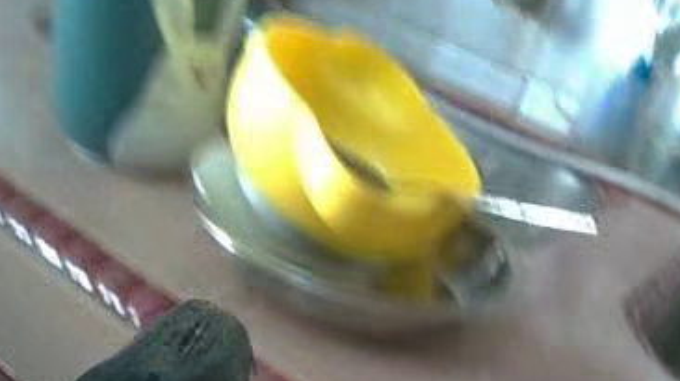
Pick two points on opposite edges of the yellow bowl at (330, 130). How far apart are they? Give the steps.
Actual size ≈ 10.6 cm
Endpoints: (249, 38), (434, 247)
Apparent size = √((434 - 249)² + (247 - 38)²) = 279 px
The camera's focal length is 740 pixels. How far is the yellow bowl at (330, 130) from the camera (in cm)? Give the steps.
Depth = focal length × actual size / apparent size = 740 × 10.6 / 279 = 28.1 cm
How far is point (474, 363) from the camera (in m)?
0.307
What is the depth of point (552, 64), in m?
0.752
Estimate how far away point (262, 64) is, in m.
0.275
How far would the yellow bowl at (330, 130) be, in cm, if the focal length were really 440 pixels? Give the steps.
Depth = focal length × actual size / apparent size = 440 × 10.6 / 279 = 16.7 cm
